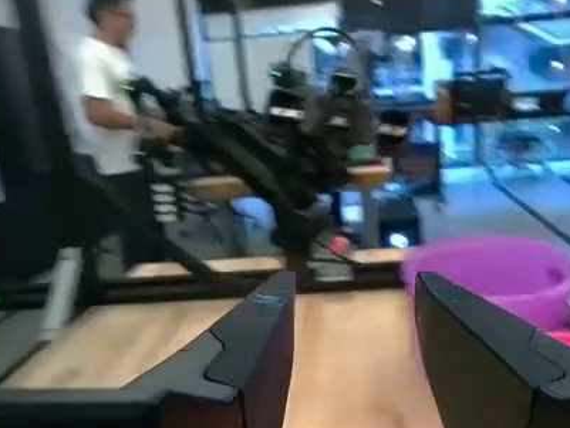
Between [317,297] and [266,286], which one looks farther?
[317,297]

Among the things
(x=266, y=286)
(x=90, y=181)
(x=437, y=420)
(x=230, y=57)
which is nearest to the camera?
(x=266, y=286)

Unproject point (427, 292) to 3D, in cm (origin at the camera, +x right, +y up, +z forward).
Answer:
(2.9, -1.6, 9.4)

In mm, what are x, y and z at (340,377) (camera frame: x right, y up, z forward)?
(68, -199, 560)

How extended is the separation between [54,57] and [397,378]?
0.673 metres

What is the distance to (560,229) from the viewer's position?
3.277 meters

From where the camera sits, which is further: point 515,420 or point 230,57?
point 230,57

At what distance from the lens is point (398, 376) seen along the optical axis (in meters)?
0.546

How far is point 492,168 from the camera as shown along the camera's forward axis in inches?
150.11

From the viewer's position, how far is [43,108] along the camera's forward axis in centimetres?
72.6

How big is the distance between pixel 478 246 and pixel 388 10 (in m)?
3.504

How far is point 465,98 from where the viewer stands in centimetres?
362.7

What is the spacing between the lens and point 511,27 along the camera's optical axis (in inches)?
139.25

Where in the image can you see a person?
[111,93]

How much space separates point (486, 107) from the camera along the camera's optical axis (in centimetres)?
363.4

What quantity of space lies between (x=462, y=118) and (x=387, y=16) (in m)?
1.007

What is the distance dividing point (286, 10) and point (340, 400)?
355.5 centimetres

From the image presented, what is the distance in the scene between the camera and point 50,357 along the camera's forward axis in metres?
0.709
